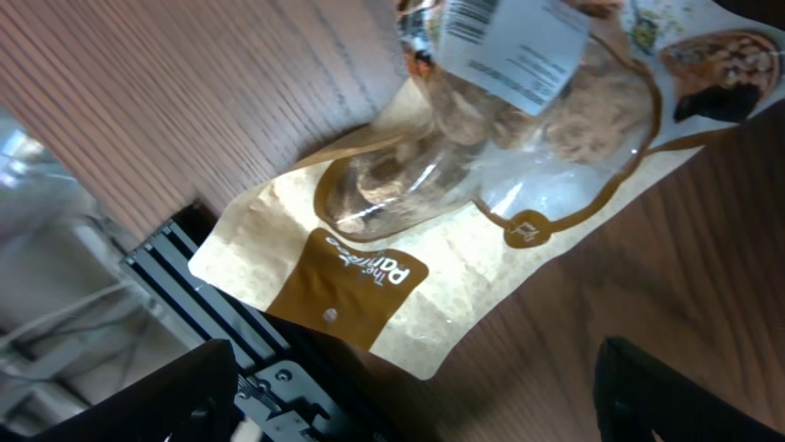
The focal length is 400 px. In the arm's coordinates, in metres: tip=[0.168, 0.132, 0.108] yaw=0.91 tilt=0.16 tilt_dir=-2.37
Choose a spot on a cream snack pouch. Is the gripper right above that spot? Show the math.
Cream snack pouch: pixel (377, 246)
Spot straight below the gripper: (427, 214)
Error right in the picture ≈ -0.025 m
Error up in the picture ≈ -0.023 m
Picture right, in the arm's axes = (cos(yaw), sin(yaw)) = (cos(0.91), sin(0.91)) = (0.614, 0.790)
Picture up, in the arm's axes = (-sin(yaw), cos(yaw)) = (-0.790, 0.614)
Move = error right × picture right + error up × picture up = -0.025 × (0.614, 0.790) + (-0.023) × (-0.790, 0.614) = (0.003, -0.034) m
New position = tip + move = (0.168, 0.132) + (0.003, -0.034) = (0.171, 0.098) m
Distance to move = √(0.003² + (-0.034)²) = 0.034 m
Lined up (within 0.02 m)? 0.034 ≥ 0.02, so no
